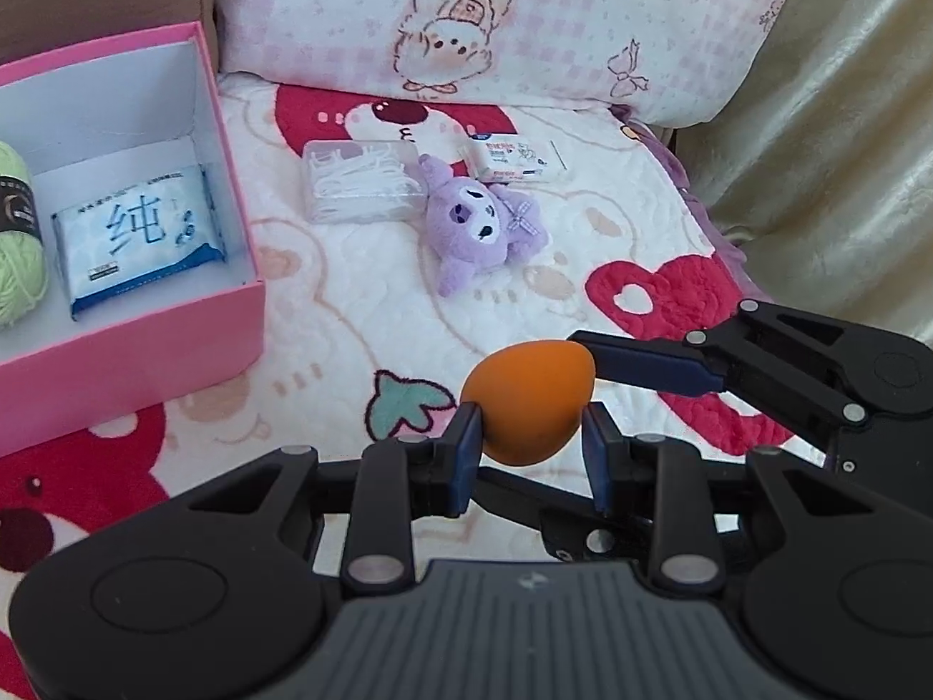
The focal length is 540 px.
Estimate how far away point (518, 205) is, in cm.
41.5
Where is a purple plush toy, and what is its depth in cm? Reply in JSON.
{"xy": [479, 227], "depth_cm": 38.2}
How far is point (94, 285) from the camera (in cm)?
24.8
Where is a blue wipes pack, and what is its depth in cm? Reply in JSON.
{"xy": [132, 237], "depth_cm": 27.2}
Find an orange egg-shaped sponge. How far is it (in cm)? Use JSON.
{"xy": [530, 389], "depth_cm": 15.5}
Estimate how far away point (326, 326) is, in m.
0.33
